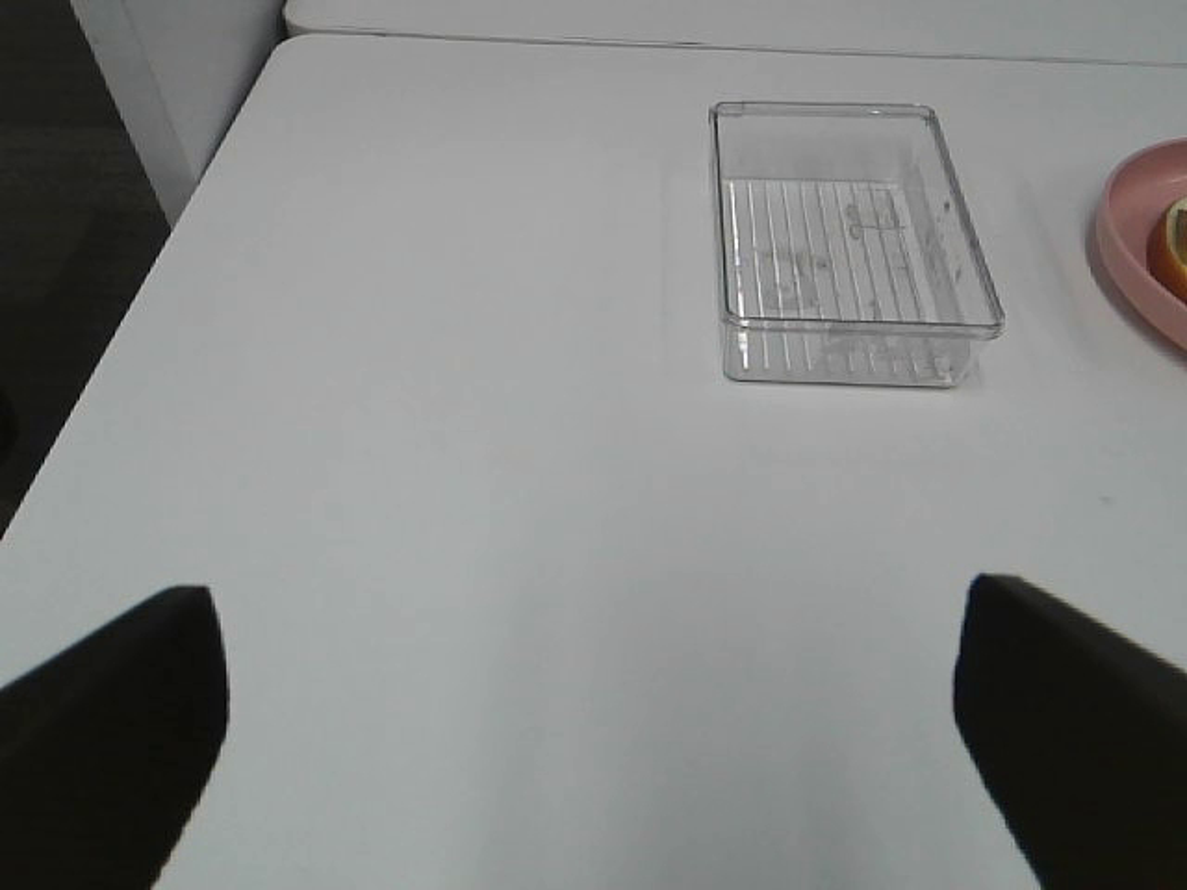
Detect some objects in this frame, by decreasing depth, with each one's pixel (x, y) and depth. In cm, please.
1. pink bowl: [1139, 190], 55.9 cm
2. clear plastic container: [850, 251], 54.3 cm
3. orange fruit: [1167, 241], 51.6 cm

